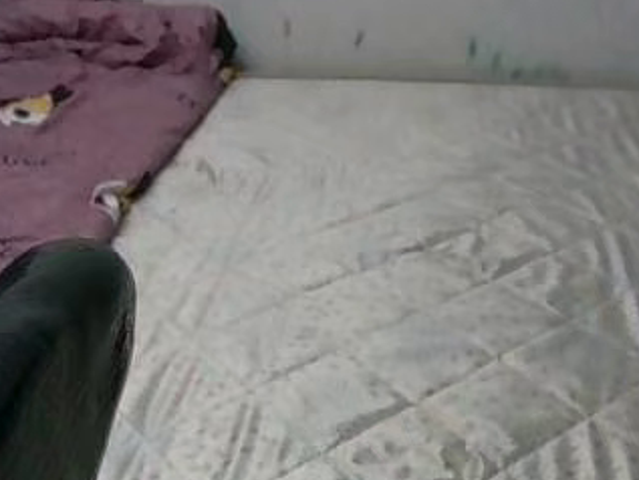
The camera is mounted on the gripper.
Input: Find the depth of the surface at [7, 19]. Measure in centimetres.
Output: 131cm
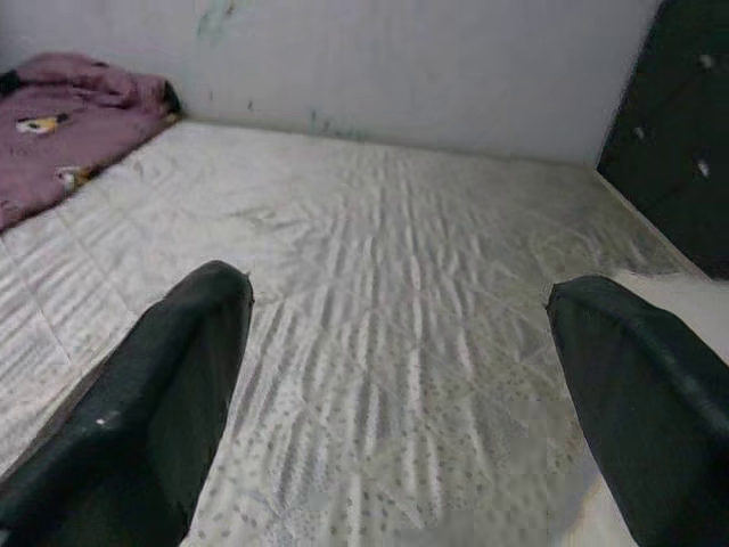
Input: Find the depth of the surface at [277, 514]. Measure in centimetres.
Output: 43cm
